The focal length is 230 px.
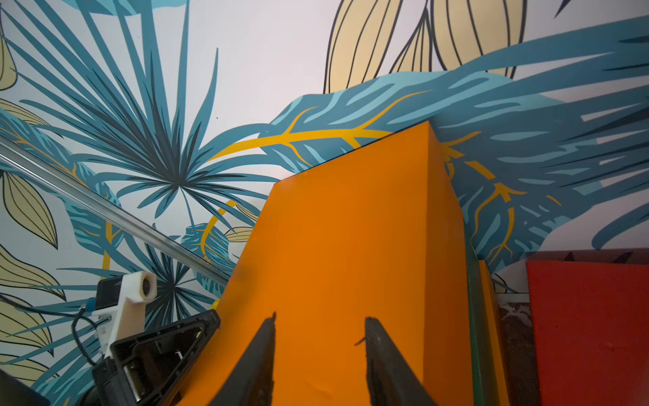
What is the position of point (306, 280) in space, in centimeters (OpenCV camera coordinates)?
(-1.3, 7.2, 22.0)

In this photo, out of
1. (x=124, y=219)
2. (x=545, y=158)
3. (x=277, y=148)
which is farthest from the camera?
(x=124, y=219)

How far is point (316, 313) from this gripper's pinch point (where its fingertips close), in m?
0.105

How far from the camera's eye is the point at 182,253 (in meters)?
0.709

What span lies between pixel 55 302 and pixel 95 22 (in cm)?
57.3

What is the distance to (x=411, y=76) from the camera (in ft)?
0.729

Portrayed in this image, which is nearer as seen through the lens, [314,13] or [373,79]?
[314,13]

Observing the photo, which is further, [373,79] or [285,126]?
[285,126]

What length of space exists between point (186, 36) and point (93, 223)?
1.928ft

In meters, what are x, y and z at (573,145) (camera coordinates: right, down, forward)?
(0.254, -0.050, 0.227)

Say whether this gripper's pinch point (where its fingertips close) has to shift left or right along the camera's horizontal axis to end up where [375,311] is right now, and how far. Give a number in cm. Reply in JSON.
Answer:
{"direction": "right", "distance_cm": 4.0}

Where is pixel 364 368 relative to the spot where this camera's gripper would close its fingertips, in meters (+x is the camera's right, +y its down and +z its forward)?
(0.029, 0.050, 0.051)

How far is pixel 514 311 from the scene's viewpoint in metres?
0.392

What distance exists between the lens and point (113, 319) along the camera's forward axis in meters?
0.238

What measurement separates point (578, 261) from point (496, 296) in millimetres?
125

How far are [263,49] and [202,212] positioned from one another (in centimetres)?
39.3

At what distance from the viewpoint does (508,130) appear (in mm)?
233

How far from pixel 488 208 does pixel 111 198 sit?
0.814 m

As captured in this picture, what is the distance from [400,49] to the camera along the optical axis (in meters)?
0.209

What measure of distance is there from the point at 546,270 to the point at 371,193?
0.281m

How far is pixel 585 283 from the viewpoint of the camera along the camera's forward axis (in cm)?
27.7

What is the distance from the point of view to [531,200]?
28.2 cm

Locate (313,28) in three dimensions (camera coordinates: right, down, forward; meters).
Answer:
(-0.005, -0.151, 0.216)

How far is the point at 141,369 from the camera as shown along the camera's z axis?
0.189 metres

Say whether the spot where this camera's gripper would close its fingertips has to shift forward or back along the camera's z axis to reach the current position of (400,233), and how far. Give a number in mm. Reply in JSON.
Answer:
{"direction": "forward", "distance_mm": 90}

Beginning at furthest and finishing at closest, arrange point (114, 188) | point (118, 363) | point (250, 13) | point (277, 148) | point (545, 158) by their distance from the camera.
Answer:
point (114, 188)
point (277, 148)
point (545, 158)
point (250, 13)
point (118, 363)

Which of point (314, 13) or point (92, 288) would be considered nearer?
point (314, 13)
